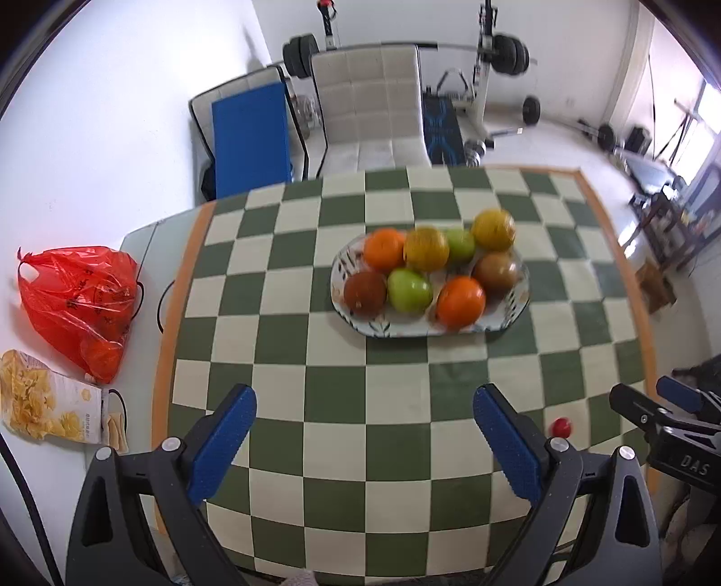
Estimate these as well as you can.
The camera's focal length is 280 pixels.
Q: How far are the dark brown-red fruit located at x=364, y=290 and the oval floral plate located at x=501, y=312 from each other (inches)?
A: 7.3 inches
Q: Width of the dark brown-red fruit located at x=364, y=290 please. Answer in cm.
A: 5.1 centimeters
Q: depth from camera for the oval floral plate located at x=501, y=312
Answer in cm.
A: 33.4 centimeters
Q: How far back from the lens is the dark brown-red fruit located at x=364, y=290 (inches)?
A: 12.7 inches
